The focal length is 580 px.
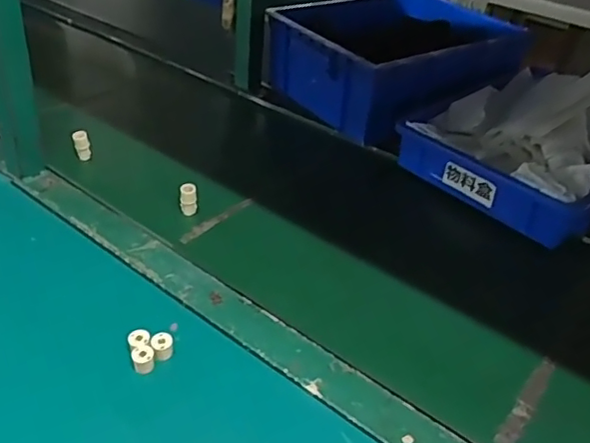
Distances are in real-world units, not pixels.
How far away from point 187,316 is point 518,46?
0.732 m

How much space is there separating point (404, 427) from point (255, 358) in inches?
6.02

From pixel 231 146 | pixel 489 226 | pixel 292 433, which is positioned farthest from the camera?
pixel 231 146

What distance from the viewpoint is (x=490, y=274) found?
87.3 centimetres

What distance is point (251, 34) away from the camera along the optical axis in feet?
3.276

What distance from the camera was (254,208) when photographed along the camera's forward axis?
763mm

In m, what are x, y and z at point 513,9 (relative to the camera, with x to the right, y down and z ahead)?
(0.864, -0.837, 2.250)

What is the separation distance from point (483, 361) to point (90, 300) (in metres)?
0.420

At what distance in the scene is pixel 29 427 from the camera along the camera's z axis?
50.4 cm

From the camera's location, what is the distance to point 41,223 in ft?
2.305

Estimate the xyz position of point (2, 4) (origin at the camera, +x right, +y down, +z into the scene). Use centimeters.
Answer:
(-33.0, -24.5, 63.8)

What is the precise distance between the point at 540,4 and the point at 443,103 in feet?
5.490

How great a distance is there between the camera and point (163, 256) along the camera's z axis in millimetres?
674

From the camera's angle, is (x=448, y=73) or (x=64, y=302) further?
(x=448, y=73)

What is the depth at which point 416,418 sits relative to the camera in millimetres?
536

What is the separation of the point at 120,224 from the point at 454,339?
1.364 feet

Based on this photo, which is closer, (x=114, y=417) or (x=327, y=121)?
(x=114, y=417)

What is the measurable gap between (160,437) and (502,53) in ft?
2.629

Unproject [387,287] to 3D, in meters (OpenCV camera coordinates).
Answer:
(0.109, 0.077, 0.684)

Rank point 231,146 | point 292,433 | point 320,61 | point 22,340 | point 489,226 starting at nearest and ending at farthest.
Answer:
point 292,433 → point 22,340 → point 489,226 → point 320,61 → point 231,146

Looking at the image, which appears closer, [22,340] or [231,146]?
[22,340]

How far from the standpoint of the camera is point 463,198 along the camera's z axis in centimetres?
81.6

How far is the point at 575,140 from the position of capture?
832 mm
